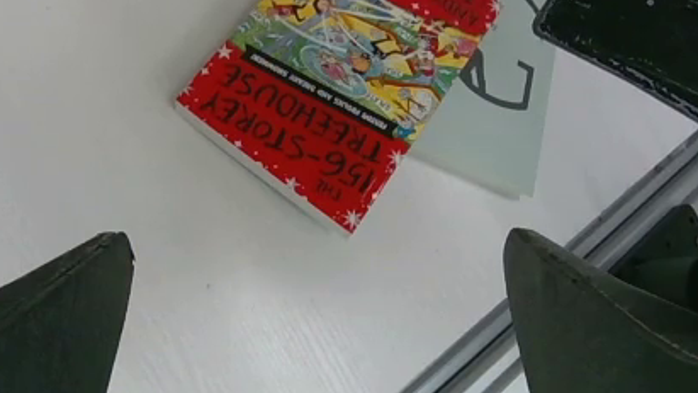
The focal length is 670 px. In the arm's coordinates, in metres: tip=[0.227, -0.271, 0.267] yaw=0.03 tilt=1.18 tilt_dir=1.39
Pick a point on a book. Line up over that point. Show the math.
Book: at (330, 80)
Where the gripper would land: (125, 302)
Error right in the image ~ 0.110 m
Error up in the image ~ 0.136 m
Image right, in the arm's axes = (cos(yaw), sin(yaw)) = (cos(0.03), sin(0.03)) = (1.000, 0.030)
Image up, in the arm's axes = (-sin(yaw), cos(yaw)) = (-0.030, 1.000)
Move = error right * image right + error up * image up = 0.110 * (1.000, 0.030) + 0.136 * (-0.030, 1.000) = (0.106, 0.139) m
New position = tip + move = (0.227, -0.271) + (0.106, 0.139) = (0.333, -0.132) m
Length of the move = sqrt(0.106**2 + 0.139**2) = 0.175 m
Lined up before moving (within 0.02 m)? 0.175 >= 0.02, so no
